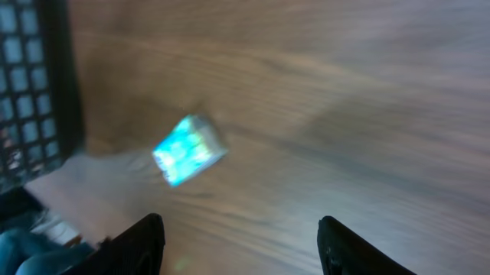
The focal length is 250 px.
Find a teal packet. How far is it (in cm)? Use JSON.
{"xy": [189, 149], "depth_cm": 24.7}
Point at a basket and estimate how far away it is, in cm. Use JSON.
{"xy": [34, 84], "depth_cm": 33.6}
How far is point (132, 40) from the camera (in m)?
0.30
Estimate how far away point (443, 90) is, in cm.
15.3
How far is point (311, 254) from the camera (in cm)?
23.3
